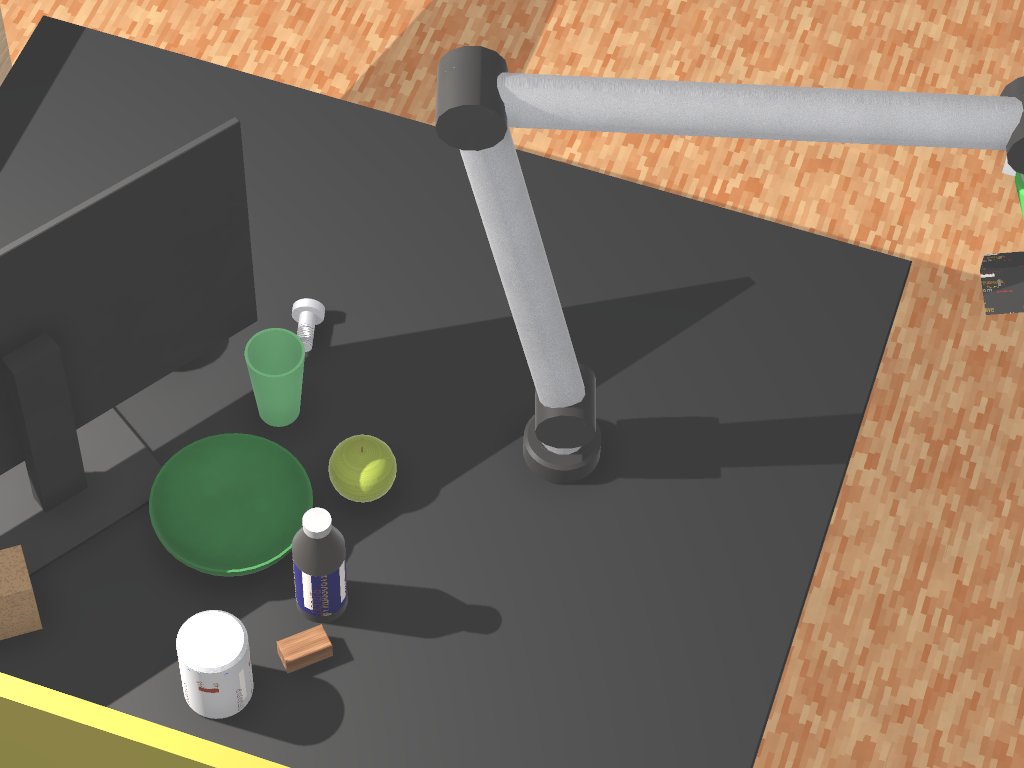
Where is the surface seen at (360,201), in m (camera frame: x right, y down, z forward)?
(-0.184, -0.221, 3.091)

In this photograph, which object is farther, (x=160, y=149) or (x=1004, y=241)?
(x=1004, y=241)

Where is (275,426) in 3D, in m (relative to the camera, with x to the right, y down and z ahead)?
(-0.269, 0.048, 2.903)

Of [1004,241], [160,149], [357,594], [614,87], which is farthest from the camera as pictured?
[1004,241]

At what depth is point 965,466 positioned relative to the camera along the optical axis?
3.996 meters

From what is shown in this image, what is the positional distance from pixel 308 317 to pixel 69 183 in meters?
0.370

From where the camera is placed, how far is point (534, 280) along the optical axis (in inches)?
101.95

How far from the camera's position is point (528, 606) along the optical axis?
2782 mm

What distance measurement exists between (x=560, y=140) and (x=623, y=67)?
20.2 centimetres

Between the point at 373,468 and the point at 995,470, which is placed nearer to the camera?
the point at 373,468

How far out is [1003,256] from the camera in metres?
2.632

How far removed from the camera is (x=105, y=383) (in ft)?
9.080

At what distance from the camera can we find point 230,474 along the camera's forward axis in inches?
112.26

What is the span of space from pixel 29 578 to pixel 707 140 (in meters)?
1.973

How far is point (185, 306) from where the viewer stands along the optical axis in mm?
2766

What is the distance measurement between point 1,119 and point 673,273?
0.852 m

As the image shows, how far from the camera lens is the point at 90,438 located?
287.5 cm
